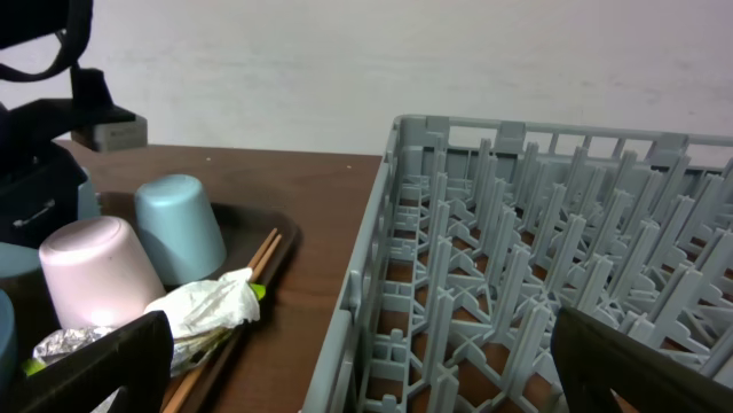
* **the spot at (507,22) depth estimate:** 50.0 cm.
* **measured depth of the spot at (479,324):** 29.1 cm.
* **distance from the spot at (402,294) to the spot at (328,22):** 39.4 cm.
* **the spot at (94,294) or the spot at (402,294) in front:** The spot at (94,294).
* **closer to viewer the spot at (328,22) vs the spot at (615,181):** The spot at (615,181).
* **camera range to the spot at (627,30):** 49.2 cm.
